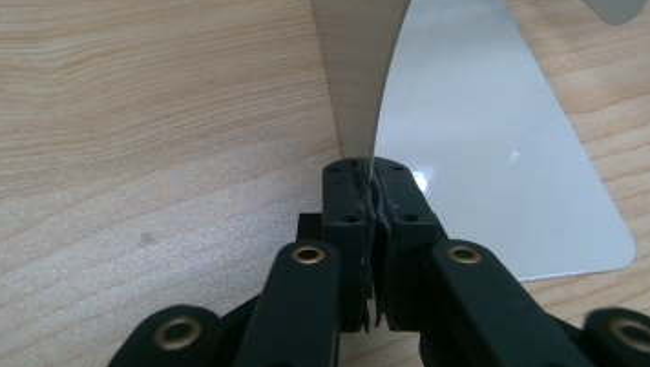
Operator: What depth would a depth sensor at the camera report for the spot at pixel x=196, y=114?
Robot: approximately 0.126 m
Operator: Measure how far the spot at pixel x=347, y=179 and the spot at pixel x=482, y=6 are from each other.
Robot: approximately 0.131 m
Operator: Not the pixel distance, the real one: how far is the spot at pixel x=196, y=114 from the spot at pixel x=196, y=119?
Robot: approximately 0.002 m
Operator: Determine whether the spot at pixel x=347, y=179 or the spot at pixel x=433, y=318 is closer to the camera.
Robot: the spot at pixel x=433, y=318
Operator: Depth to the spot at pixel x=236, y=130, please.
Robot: approximately 0.125 m
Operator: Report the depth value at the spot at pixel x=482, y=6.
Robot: approximately 0.174 m
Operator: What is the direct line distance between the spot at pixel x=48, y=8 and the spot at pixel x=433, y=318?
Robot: approximately 0.164 m
